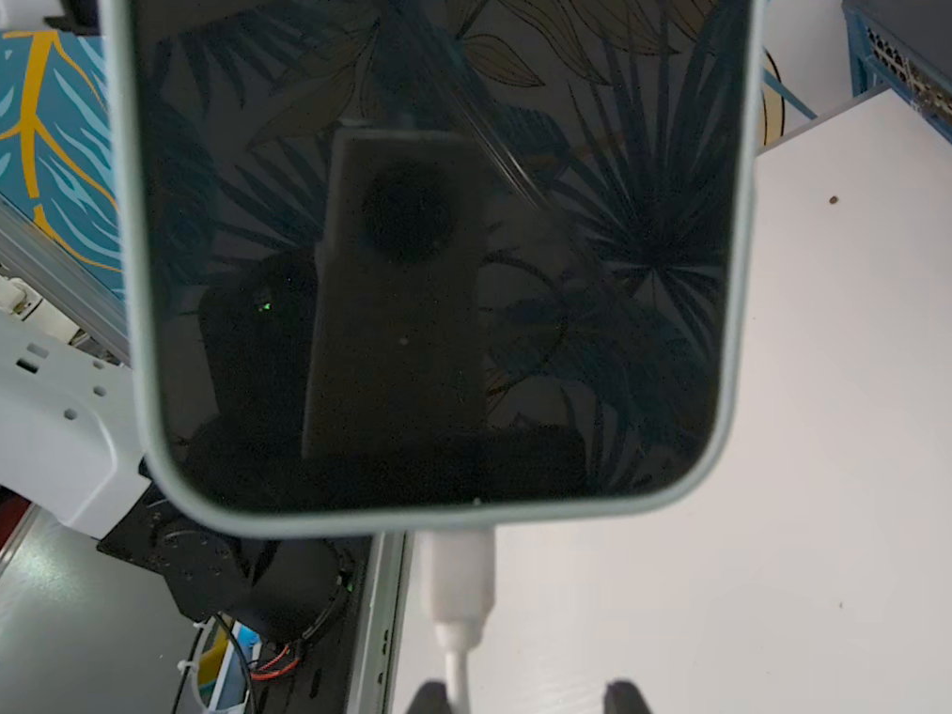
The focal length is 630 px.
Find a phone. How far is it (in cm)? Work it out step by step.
Location: (435, 6)
Endpoints: (117, 166), (749, 166)
Size in pixels = 749 - 117 = 632 px
Physical size: about 6.9 cm
Distance from the camera = focal length * physical size / size in pixels = 630 * 6.9 / 632 = 6.9 cm
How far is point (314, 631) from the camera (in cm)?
37.8
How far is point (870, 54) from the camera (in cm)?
47.2
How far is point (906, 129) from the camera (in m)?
0.413
